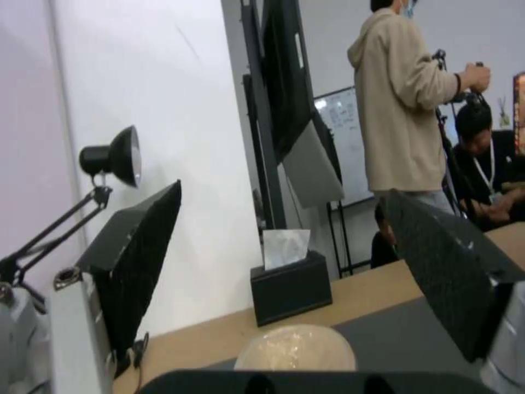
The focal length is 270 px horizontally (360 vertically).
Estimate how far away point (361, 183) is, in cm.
284.1
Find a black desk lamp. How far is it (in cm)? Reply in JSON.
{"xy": [117, 159], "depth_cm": 65.5}
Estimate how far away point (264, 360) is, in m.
0.385
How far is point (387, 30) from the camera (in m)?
1.220
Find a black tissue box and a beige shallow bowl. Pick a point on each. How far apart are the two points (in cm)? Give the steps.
Black tissue box: at (294, 289), depth ~ 65.7 cm
Beige shallow bowl: at (299, 348), depth ~ 39.1 cm
Difference across the image ~ 2.5 cm
Depth difference = 65.7 - 39.1 = 26.6 cm
Distance = sqrt(difference across the image**2 + depth difference**2) = sqrt(2.5**2 + 26.6**2) = 26.7 cm
